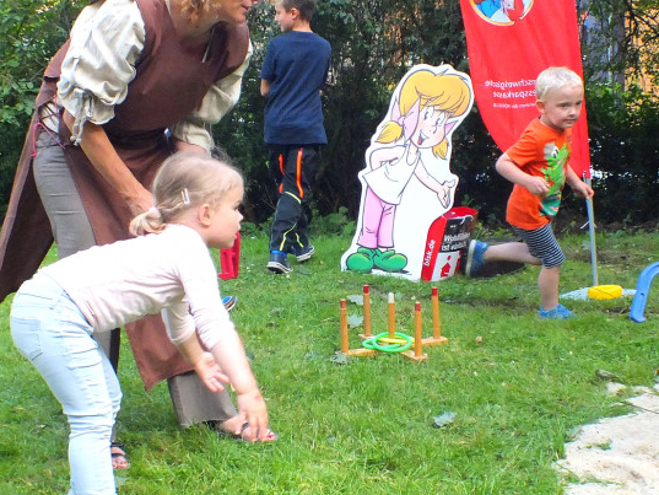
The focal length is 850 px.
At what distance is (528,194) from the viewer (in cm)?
529

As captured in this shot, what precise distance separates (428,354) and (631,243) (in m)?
4.44

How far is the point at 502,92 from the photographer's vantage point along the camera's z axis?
6638mm

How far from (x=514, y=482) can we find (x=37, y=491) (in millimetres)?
1689

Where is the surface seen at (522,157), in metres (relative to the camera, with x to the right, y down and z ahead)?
(1.19, -0.55, 5.22)

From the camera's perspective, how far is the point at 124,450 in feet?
10.9

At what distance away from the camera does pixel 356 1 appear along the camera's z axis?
9.19 m

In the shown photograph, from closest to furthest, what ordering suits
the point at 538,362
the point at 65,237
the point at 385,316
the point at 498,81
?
the point at 65,237 < the point at 538,362 < the point at 385,316 < the point at 498,81

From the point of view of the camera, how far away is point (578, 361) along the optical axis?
4.29 meters

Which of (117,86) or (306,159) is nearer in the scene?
(117,86)

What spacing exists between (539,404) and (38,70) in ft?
27.3

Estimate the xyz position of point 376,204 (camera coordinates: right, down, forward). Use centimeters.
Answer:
(39, -36, 712)

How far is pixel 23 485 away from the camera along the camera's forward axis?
3.08 metres

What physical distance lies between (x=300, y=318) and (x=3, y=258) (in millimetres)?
2447

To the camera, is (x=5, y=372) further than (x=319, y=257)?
No

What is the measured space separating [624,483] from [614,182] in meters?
7.26

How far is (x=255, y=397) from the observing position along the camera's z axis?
2.28m

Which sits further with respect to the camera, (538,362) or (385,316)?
(385,316)

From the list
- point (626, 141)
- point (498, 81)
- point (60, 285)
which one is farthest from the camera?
point (626, 141)

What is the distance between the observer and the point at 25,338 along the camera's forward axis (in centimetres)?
248

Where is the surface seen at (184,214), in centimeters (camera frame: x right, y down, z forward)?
(-44, -10, 255)

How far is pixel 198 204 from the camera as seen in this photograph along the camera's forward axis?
99.5 inches

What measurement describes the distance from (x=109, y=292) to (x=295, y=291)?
3.71 m
